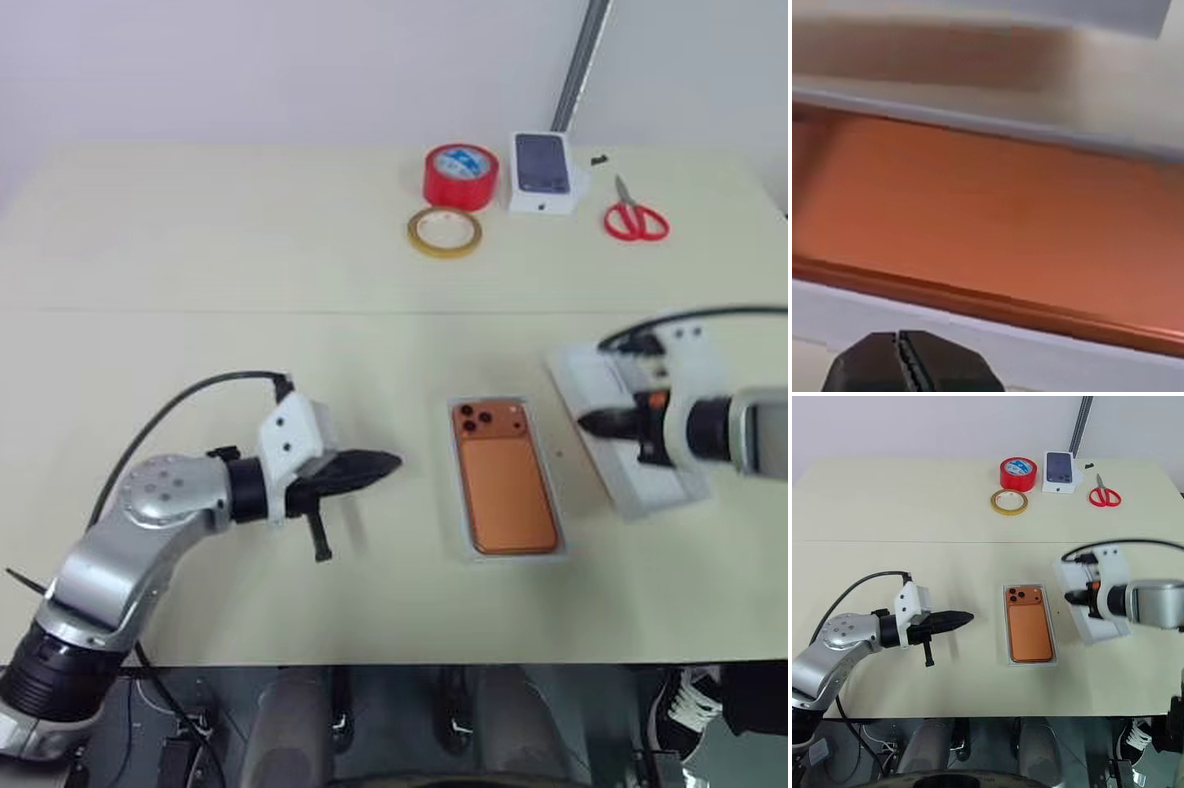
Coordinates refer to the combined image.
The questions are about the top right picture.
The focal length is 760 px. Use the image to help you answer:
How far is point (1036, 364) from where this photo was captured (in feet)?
0.59

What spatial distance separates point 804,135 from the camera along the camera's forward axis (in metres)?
0.22

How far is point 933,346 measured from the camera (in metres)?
0.09

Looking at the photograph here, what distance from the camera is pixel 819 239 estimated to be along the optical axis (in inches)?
7.37

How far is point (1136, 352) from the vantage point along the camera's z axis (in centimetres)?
17.6

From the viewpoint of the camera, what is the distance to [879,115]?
0.768ft

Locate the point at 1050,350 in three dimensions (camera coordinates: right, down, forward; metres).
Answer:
(0.014, 0.036, 0.177)

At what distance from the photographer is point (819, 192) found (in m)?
0.20

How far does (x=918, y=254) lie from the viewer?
0.19 meters
